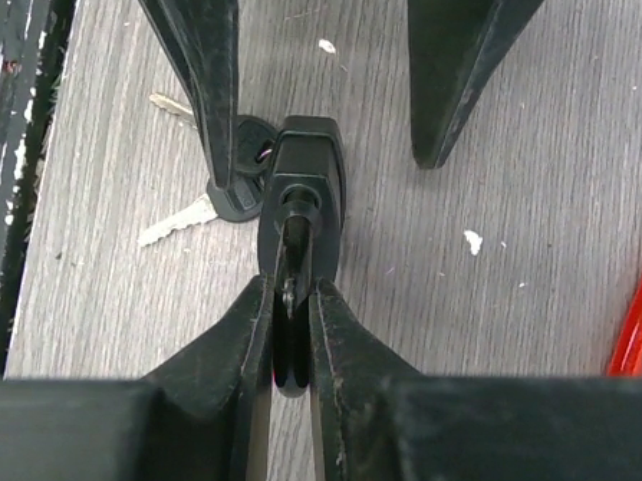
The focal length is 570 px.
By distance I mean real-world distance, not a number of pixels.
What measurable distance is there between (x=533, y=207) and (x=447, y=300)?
0.179 ft

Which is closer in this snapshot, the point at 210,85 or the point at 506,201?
the point at 210,85

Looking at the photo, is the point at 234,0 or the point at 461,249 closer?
the point at 234,0

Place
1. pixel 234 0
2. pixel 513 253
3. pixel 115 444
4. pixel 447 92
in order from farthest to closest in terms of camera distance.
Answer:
pixel 513 253 → pixel 447 92 → pixel 234 0 → pixel 115 444

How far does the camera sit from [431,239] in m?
0.243

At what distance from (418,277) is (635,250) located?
3.65 inches

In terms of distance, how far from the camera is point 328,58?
0.808ft

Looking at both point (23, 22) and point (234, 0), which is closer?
point (234, 0)

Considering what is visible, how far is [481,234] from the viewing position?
0.243 meters

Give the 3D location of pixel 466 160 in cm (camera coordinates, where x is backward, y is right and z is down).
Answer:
(-24.4, 6.2, -3.5)

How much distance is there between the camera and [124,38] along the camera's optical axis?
0.247m

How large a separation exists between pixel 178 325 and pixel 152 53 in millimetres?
121

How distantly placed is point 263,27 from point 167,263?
0.368 ft

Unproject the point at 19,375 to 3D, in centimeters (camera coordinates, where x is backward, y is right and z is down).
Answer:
(-24.0, -13.0, 5.8)

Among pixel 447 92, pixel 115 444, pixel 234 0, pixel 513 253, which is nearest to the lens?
pixel 115 444

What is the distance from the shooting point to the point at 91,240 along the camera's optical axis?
0.242 m

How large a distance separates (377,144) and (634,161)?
0.110 metres

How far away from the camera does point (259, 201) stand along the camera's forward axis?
0.241 m

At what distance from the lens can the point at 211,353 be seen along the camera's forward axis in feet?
0.300

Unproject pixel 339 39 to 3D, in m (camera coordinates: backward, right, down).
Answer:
(-0.247, 0.008, -0.089)

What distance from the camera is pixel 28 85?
9.67 inches

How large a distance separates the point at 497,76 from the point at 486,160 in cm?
3.7

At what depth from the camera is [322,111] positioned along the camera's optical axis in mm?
245
